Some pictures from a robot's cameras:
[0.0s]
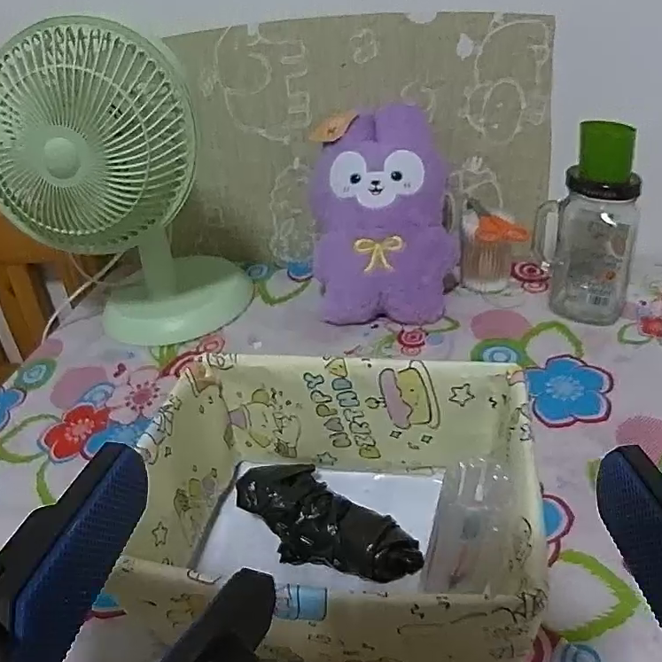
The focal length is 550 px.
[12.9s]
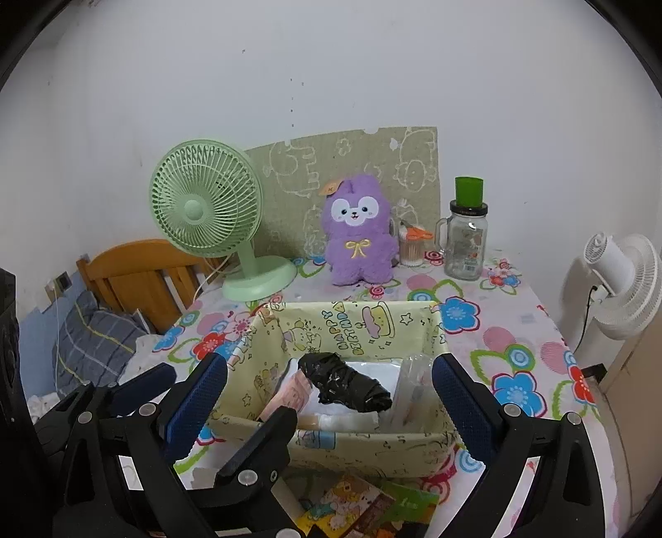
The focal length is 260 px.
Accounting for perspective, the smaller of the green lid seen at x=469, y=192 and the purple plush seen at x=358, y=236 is the green lid.
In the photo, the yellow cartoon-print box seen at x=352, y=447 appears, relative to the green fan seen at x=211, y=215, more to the right.
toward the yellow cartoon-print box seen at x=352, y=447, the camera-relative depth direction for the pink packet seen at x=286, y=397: closer
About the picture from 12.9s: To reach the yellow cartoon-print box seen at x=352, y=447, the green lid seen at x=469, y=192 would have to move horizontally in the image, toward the left.
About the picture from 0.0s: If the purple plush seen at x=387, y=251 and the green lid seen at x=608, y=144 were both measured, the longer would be the purple plush.
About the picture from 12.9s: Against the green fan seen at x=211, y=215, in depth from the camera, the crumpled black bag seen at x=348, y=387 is closer.
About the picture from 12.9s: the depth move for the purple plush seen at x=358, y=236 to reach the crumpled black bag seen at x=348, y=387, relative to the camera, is closer
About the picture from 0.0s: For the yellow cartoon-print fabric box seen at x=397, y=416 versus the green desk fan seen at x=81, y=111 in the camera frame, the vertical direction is down.
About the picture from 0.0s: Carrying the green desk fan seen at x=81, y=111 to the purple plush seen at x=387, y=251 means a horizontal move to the right in the frame.
